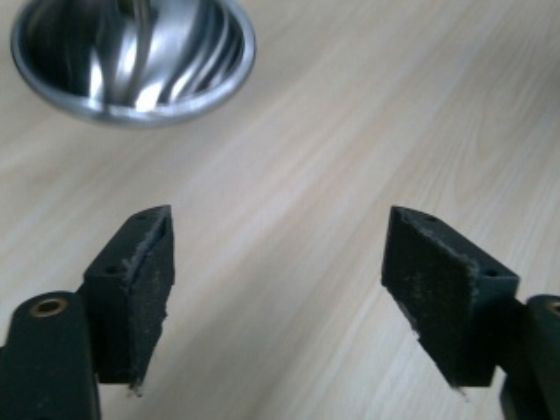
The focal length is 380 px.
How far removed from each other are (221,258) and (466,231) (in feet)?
0.44

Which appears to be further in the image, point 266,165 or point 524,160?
point 524,160

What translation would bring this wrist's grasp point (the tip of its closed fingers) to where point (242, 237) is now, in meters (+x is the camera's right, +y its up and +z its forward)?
(-0.018, -0.006, 0.071)

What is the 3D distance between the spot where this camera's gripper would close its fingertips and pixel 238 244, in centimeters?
7.2

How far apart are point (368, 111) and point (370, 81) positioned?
0.092 feet

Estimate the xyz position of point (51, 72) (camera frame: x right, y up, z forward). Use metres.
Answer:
(-0.128, 0.077, 0.202)

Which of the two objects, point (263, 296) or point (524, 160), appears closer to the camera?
point (263, 296)

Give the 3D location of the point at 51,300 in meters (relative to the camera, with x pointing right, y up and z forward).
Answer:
(-0.041, -0.016, 0.065)

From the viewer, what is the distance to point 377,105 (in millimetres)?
249

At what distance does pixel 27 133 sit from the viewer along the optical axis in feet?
0.61

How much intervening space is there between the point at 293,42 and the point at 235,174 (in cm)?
11.9

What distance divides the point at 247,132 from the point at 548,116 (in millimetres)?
212

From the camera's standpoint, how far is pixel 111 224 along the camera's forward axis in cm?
17.4

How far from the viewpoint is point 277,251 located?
186 millimetres

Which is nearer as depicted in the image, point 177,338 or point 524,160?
point 177,338

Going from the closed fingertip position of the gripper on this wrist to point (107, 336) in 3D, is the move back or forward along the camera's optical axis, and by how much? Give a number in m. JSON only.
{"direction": "back", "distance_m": 0.046}

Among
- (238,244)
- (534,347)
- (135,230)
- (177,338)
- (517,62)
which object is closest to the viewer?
(534,347)

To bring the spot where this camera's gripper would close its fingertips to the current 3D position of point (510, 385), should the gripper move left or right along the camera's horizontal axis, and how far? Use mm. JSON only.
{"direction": "right", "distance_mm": 41}

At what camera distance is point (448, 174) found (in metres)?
0.23

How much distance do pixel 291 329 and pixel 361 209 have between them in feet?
0.25

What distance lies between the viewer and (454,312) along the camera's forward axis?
78 millimetres

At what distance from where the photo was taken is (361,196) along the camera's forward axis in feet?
0.69

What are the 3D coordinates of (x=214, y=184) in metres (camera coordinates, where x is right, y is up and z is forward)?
(-0.034, 0.013, 0.196)

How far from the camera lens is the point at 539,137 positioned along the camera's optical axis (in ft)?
0.87

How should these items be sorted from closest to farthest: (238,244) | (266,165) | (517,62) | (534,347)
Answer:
(534,347)
(238,244)
(266,165)
(517,62)

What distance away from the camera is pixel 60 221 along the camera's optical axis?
0.17m

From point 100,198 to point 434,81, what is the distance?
231mm
